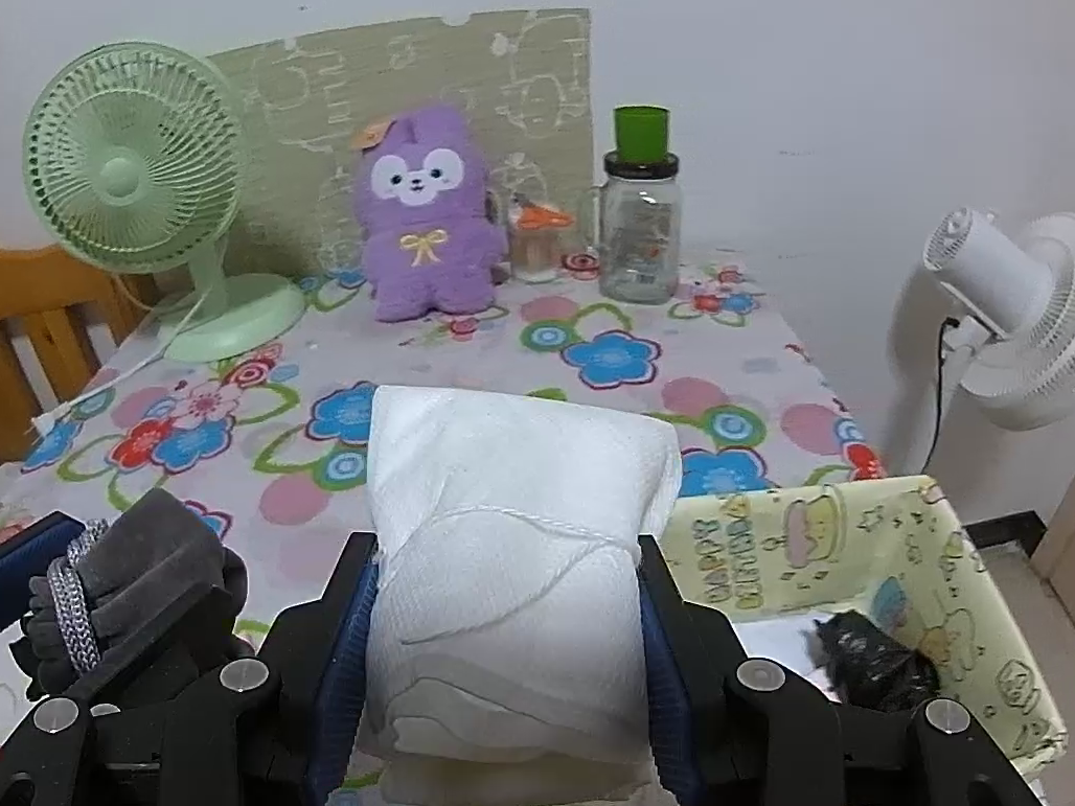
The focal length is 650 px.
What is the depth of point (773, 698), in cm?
6.9
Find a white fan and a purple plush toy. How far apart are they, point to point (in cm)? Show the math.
White fan: pixel (1049, 299), depth ≈ 53.7 cm
Purple plush toy: pixel (421, 181), depth ≈ 60.0 cm
Difference across the image ≈ 71.4 cm
Depth difference = 60.0 - 53.7 = 6.3 cm
Distance = √(difference across the image² + depth difference²) = √(71.4² + 6.3²) = 71.7 cm
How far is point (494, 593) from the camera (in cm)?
9.4
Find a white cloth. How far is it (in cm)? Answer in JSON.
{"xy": [508, 506], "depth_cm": 10.9}
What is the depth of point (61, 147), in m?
0.428
